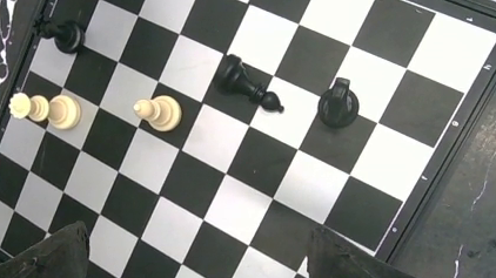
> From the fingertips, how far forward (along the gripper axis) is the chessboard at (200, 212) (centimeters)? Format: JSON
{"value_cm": 10}
